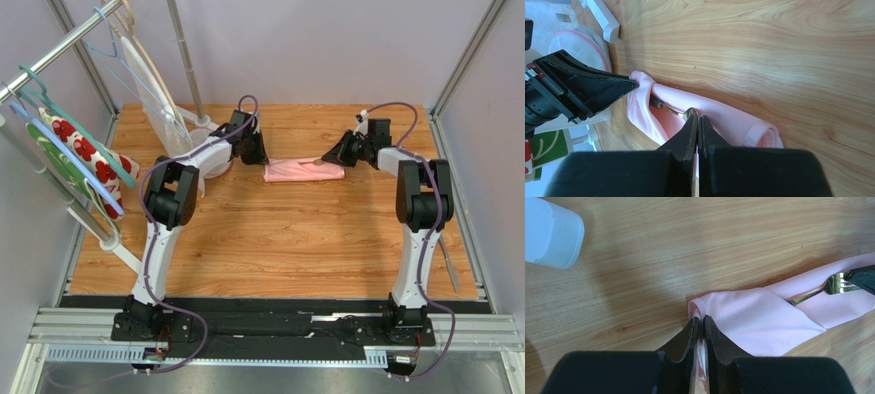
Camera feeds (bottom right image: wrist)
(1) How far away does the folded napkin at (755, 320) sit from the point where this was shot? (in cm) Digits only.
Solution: 16.3
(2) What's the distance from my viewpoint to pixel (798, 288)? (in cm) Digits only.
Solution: 19.1
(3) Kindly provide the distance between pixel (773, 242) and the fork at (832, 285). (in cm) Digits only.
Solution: 9.4
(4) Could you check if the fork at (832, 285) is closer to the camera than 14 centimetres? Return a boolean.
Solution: false
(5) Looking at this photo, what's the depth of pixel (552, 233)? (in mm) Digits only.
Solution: 79
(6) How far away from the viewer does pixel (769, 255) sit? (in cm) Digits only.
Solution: 17.6
